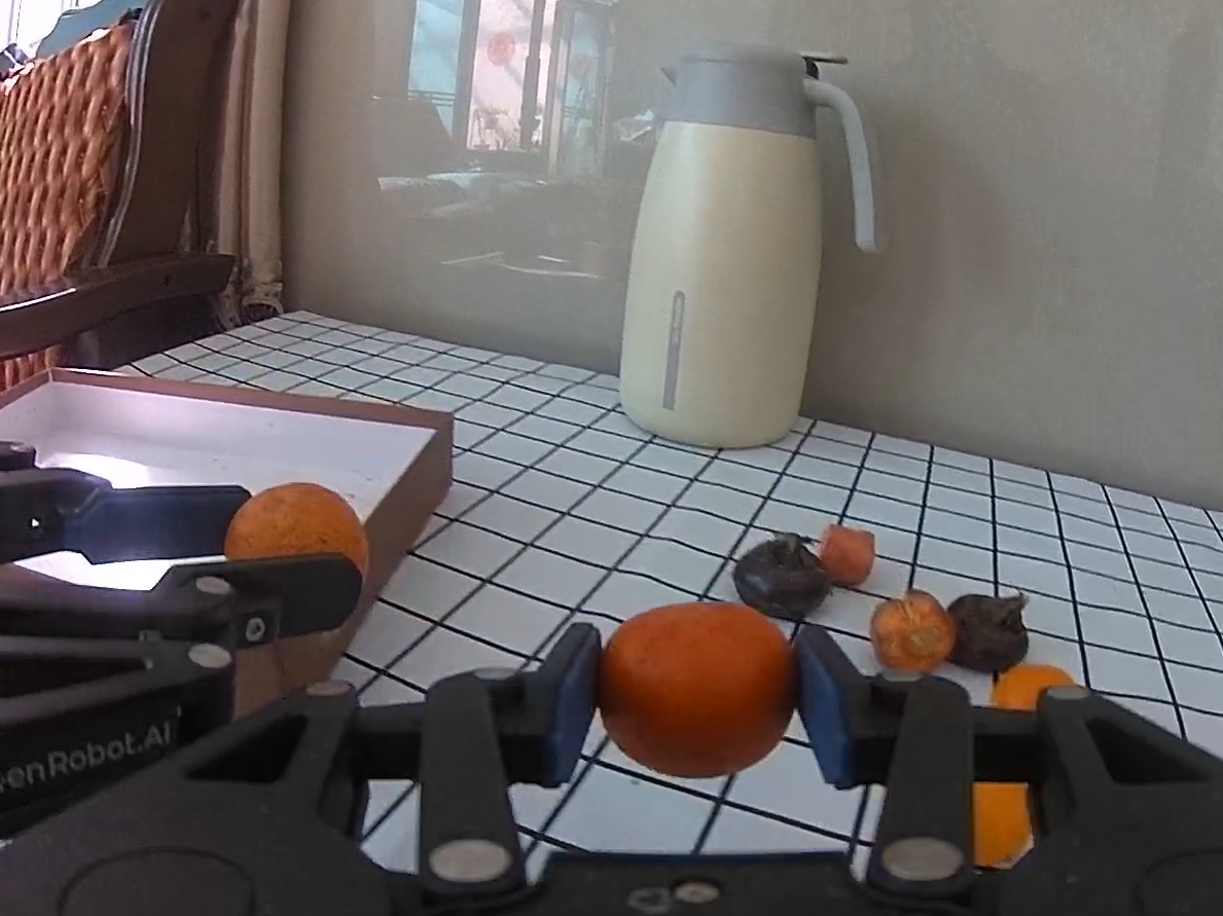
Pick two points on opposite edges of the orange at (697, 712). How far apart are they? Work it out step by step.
Physical span ≈ 3.2 cm
Edges: (697, 602), (697, 777)
Span in pixels = 777 − 602 = 175 px
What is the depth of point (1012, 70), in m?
0.495
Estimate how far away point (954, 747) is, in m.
0.078
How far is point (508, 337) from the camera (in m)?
0.714
